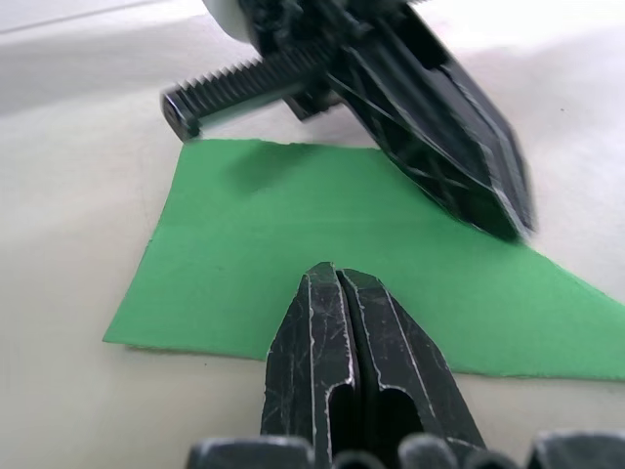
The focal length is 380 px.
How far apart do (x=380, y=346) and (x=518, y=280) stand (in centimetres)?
5.9

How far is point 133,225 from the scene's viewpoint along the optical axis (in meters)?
0.12

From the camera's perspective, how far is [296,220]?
11.7 cm

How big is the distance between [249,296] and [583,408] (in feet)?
0.27

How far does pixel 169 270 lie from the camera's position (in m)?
0.11

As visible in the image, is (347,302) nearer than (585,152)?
Yes

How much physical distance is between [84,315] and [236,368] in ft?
0.15

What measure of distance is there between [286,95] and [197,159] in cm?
4.1

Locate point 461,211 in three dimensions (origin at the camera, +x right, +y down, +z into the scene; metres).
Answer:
(0.045, -0.006, 0.115)

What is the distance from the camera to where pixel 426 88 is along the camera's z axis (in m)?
0.11

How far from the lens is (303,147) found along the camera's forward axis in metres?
0.14

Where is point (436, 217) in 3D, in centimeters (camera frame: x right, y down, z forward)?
(3.8, -0.4, 11.6)

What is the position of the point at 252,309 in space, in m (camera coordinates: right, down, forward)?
(-0.016, 0.020, 0.099)

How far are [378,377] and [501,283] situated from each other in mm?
59

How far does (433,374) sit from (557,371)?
0.149ft

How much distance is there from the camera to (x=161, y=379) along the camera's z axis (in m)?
0.09

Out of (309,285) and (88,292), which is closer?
(309,285)

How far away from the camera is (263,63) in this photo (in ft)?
0.37

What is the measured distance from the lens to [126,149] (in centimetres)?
14.5

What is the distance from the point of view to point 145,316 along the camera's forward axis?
0.10 metres
